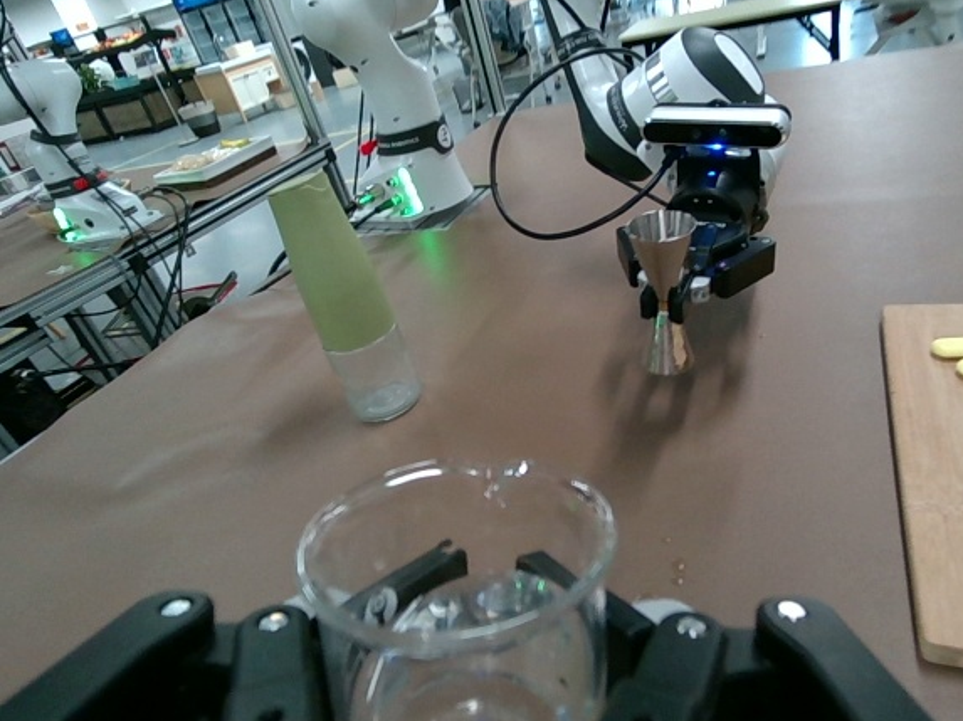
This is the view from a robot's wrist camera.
How long would the tall olive-green sleeved bottle @ (333, 273) be if I held it up to a ruler?
Answer: 23.4 cm
From this photo, how wide is the tall olive-green sleeved bottle @ (333, 273)?
Answer: 6.4 cm
